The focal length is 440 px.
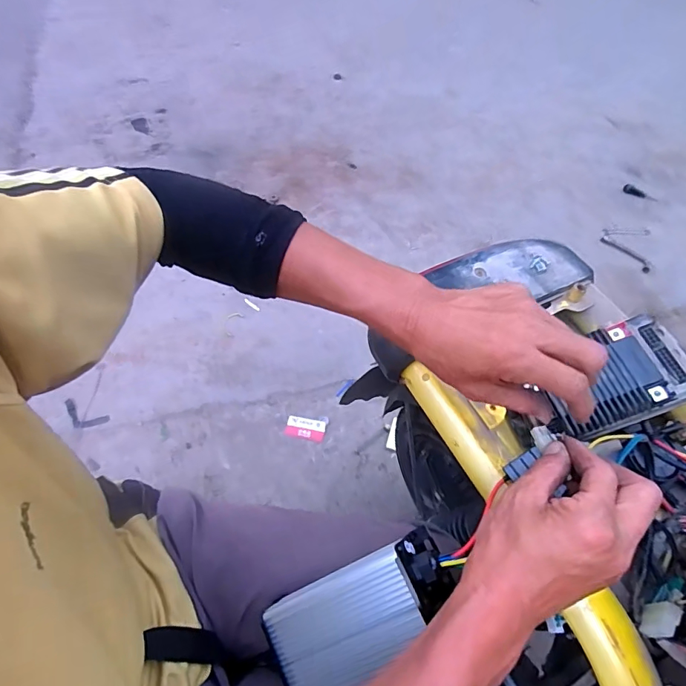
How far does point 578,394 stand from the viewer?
1.000ft

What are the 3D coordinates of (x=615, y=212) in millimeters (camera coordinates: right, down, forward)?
(865, -413, 1408)

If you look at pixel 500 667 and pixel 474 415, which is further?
pixel 474 415

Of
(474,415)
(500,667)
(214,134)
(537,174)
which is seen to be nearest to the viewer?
(500,667)

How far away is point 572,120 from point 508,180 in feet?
1.68

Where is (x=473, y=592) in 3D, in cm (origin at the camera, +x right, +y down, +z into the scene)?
(8.5, 16.2, 28.9)

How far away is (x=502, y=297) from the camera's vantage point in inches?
13.26

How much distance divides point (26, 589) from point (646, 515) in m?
0.37

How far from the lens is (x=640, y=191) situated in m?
1.47

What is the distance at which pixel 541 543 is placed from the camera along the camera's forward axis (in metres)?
0.28

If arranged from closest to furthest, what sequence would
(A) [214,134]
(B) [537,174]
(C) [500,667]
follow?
(C) [500,667] < (B) [537,174] < (A) [214,134]

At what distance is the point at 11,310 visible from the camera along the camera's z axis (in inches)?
10.02

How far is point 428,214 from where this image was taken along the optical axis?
1.50 m

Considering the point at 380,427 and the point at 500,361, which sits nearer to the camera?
the point at 500,361

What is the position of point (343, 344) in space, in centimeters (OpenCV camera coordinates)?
(0.1, 0.3, 113.6)

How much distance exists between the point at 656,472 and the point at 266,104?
1692mm

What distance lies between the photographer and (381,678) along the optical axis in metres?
0.29

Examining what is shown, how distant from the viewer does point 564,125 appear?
1.71 meters

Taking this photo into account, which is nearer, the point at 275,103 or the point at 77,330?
the point at 77,330

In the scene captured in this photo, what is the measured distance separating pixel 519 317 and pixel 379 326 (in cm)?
10.4

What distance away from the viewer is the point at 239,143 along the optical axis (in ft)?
5.43

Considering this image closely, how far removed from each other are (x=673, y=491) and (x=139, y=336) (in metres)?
1.07

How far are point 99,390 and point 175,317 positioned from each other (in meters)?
0.25
